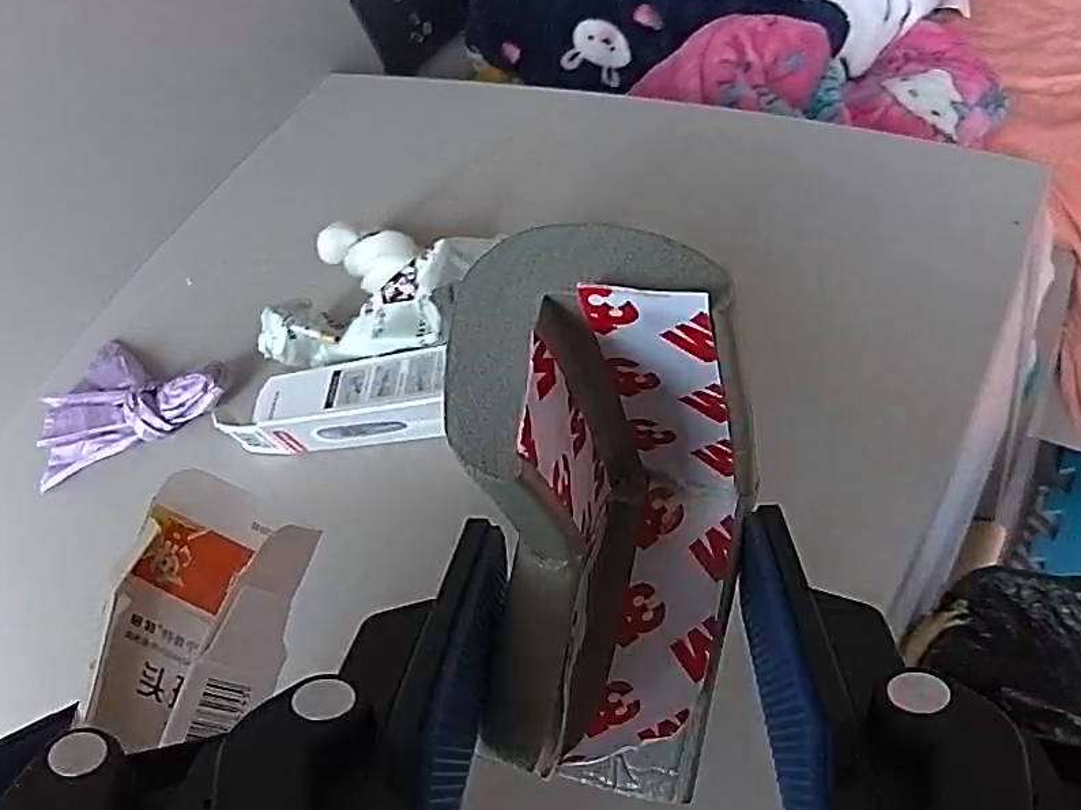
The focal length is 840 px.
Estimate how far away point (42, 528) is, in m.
0.358
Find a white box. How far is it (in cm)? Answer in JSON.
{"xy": [391, 394], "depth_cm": 30.8}
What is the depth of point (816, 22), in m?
0.523
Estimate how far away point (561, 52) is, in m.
0.572
